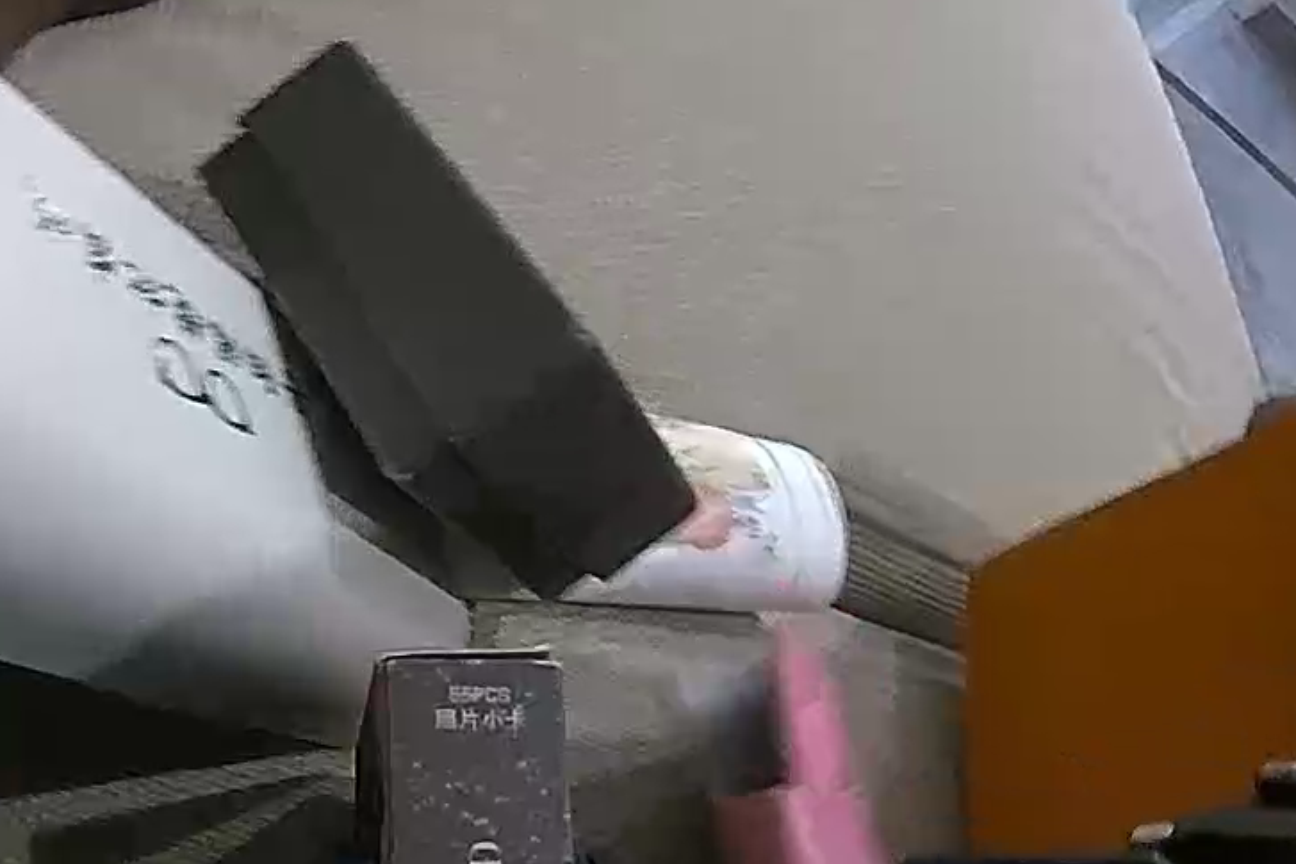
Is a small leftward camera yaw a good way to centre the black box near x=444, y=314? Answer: yes
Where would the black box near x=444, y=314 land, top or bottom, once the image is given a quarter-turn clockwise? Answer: top
